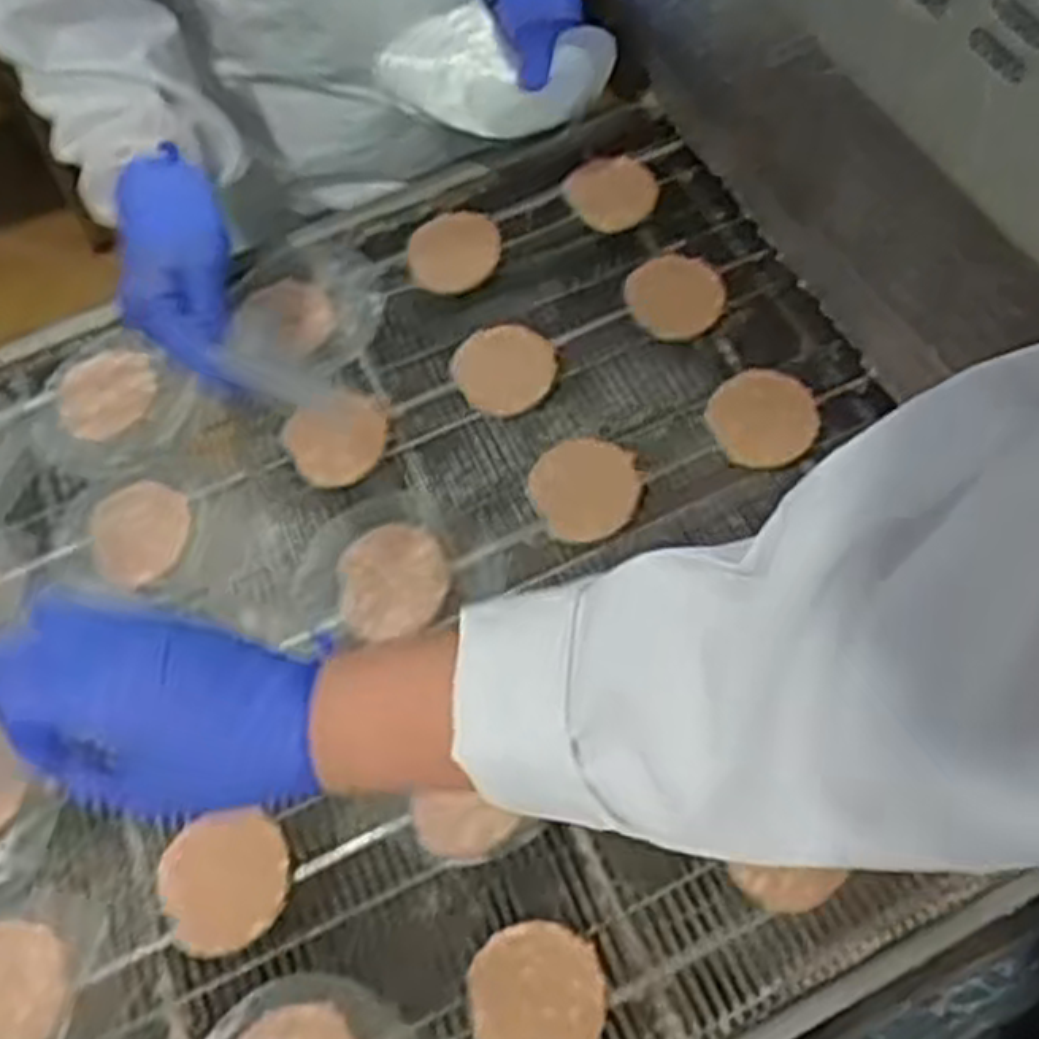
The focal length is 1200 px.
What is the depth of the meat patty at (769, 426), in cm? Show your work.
Opposite edges: (704, 419), (821, 419)
True size ≈ 7.3 cm
Size in pixels = 821 − 704 = 117 px
Depth = focal length × true size / size in pixels = 1200 × 7.3 / 117 = 74.9 cm
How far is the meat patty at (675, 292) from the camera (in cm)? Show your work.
Opposite edges: (623, 296), (727, 296)
True size ≈ 7.0 cm
Size in pixels = 727 − 623 = 104 px
Depth = focal length × true size / size in pixels = 1200 × 7.0 / 104 = 80.8 cm
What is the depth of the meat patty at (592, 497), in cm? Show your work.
Opposite edges: (527, 489), (644, 489)
True size ≈ 7.2 cm
Size in pixels = 644 − 527 = 117 px
Depth = focal length × true size / size in pixels = 1200 × 7.2 / 117 = 73.8 cm
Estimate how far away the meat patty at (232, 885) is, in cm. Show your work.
Opposite edges: (224, 812), (224, 957)
True size ≈ 7.4 cm
Size in pixels = 957 − 812 = 145 px
Depth = focal length × true size / size in pixels = 1200 × 7.4 / 145 = 61.2 cm
